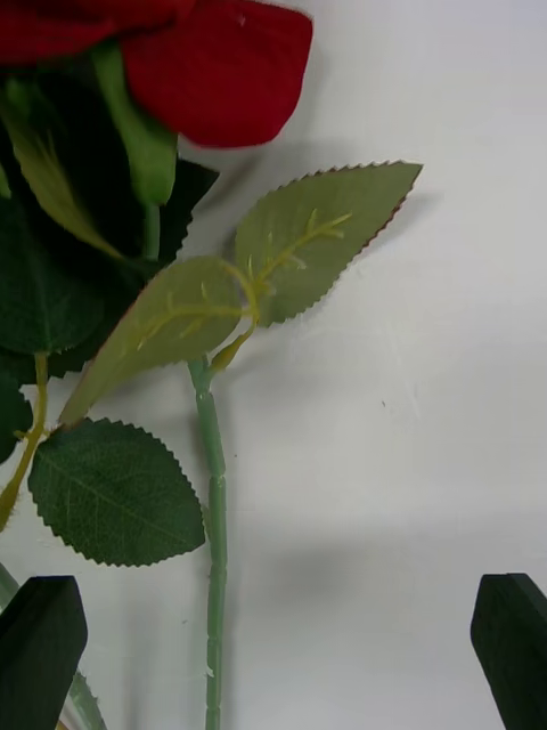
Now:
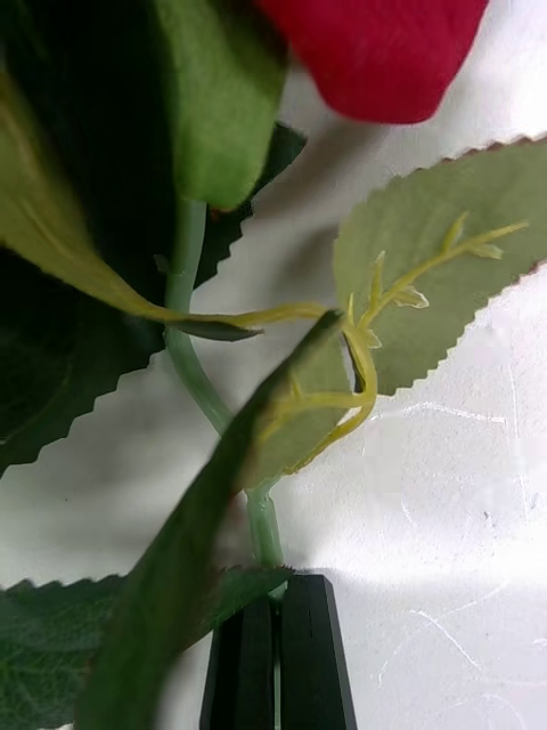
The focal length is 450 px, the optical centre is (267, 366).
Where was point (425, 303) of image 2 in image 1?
[303, 266]
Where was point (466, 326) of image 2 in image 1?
[336, 279]
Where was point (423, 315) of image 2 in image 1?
[305, 275]
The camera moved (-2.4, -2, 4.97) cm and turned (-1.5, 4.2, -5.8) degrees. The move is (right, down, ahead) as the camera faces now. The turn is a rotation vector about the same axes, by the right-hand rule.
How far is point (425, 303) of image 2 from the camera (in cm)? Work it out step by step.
Match in image 1: (303, 266)
Lens distortion: small
Corrected for the turn = (303, 266) rotated by (1.5, -4.2, 5.8) degrees = (281, 257)
Shift in x = 281 - 425 = -144 px
Pixels from centre = 281 - 267 = 14 px
Depth = (focal length × move right - pixels from centre × move ahead) / shift = (450 × (-2.4) - 14 × 4.97) / (-144) = (-1080 - 69.58) / (-144) = -1149.58 / (-144) = 8.0 cm
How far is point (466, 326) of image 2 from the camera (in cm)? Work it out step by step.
Match in image 1: (336, 279)
Lens distortion: small
Corrected for the turn = (336, 279) rotated by (1.5, -4.2, 5.8) degrees = (312, 273)
Shift in x = 312 - 466 = -154 px
Pixels from centre = 312 - 267 = 45 px
Depth = (focal length × move right - pixels from centre × move ahead) / shift = (450 × (-2.4) - 45 × 4.97) / (-154) = (-1080 - 223.65) / (-154) = -1303.65 / (-154) = 8.5 cm
